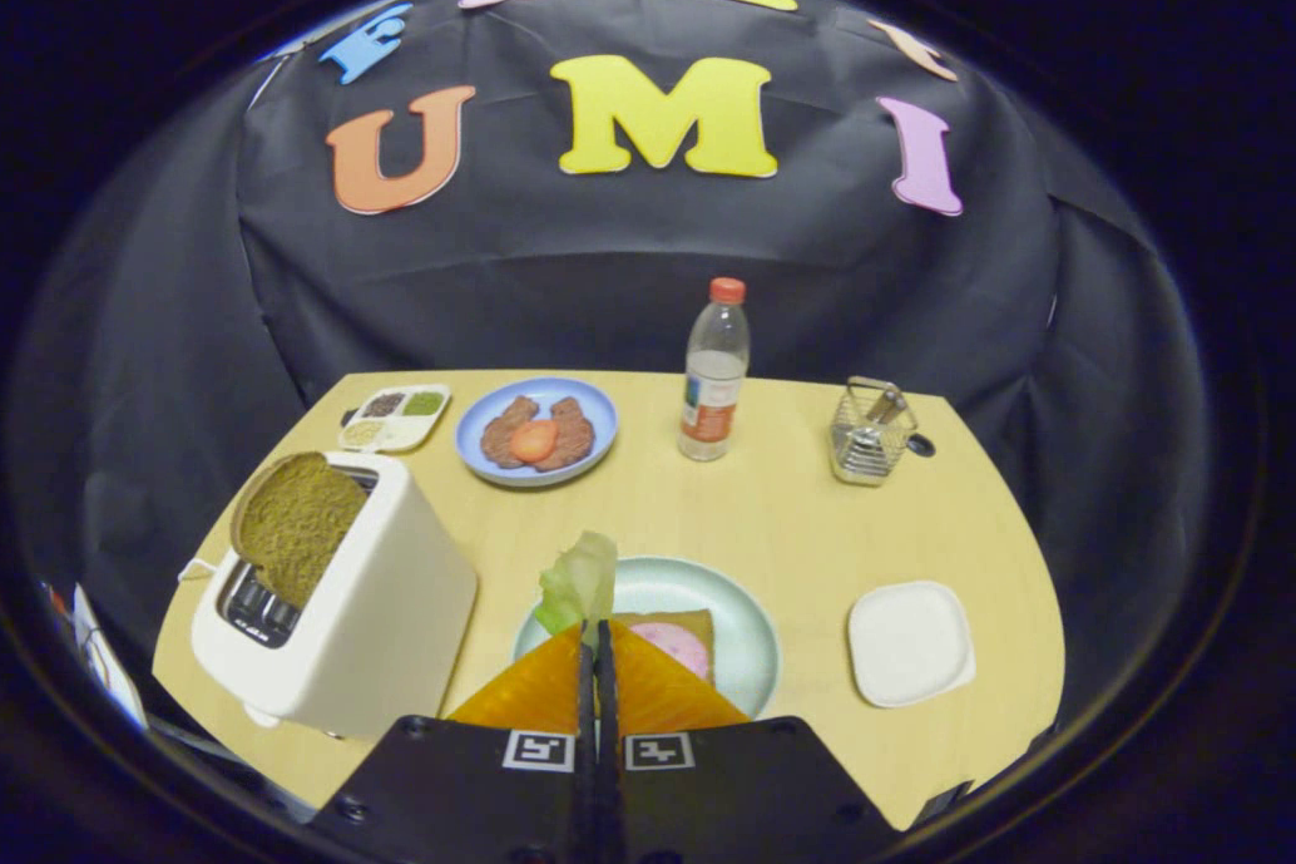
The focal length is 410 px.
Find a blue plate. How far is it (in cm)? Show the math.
Position in the image: (548, 388)
Opposite edges: (459, 452), (616, 413)
Apparent span = √((616 - 459)² + (452 - 413)²) = 162 px
Physical span ≈ 20.9 cm
Depth = focal length × physical span / apparent span = 410 × 20.9 / 162 = 52.9 cm
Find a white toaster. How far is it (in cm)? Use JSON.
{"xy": [336, 666], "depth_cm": 13.9}
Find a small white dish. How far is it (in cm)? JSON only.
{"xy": [910, 622], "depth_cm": 27.5}
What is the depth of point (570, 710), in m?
0.080
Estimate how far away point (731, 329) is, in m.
0.357
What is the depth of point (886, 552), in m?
0.352
